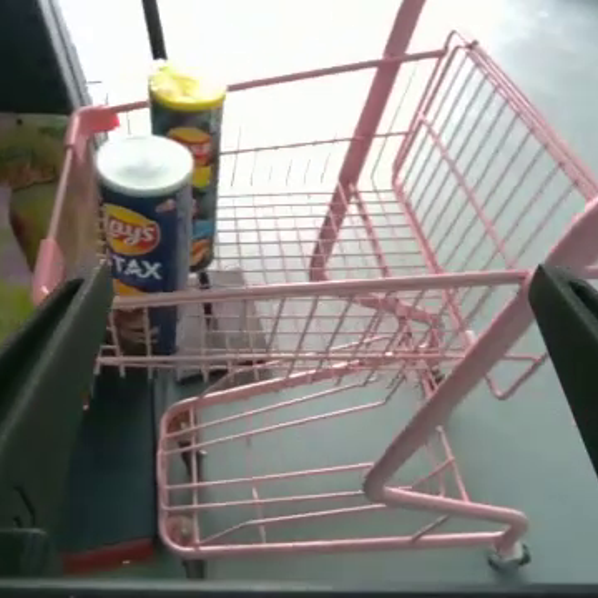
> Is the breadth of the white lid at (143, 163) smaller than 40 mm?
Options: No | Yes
No
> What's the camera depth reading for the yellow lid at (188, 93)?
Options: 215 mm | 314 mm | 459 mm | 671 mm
459 mm
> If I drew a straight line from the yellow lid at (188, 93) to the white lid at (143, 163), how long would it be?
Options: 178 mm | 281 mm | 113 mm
113 mm
